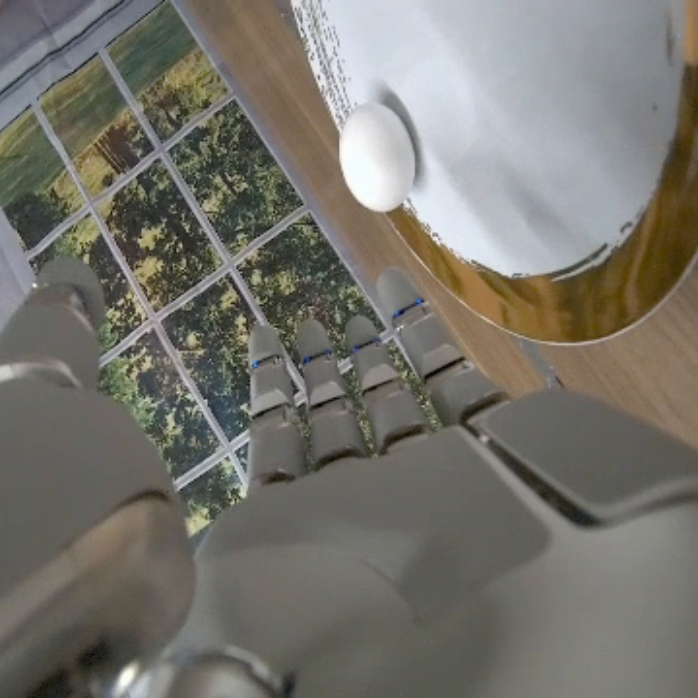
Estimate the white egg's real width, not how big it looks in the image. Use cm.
The true width of the white egg is 4.3cm.
